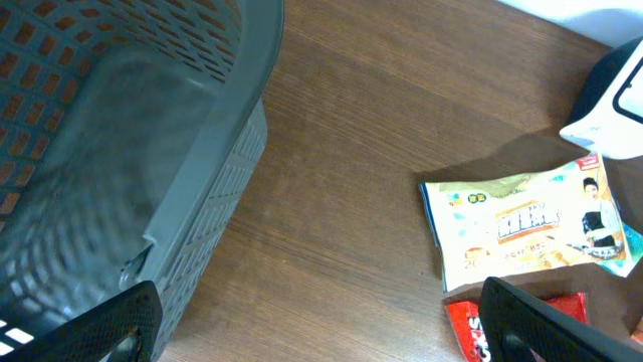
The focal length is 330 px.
TCP to the yellow snack packet along tool axis: 255 mm
alignment offset from the gripper's centerline to the grey perforated basket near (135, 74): Left: 234 mm / up: 14 mm
